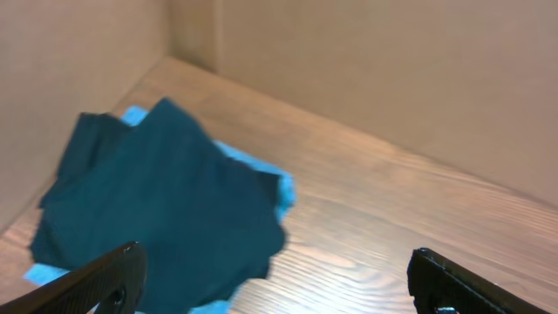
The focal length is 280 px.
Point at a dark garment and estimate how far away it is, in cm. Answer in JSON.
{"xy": [150, 187], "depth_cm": 31.6}
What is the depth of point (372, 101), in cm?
50.4
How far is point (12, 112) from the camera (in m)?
0.336
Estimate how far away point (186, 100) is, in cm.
54.0
